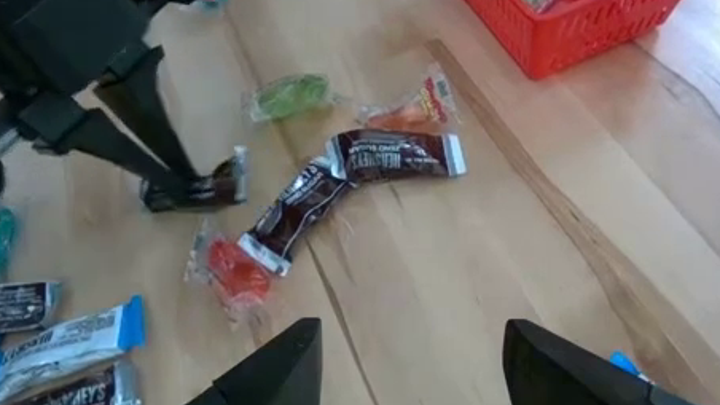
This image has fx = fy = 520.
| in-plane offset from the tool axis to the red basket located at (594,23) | 0.103 m right, then 0.078 m up |
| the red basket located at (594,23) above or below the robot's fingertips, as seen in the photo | above |
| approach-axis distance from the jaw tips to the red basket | 0.203 m |
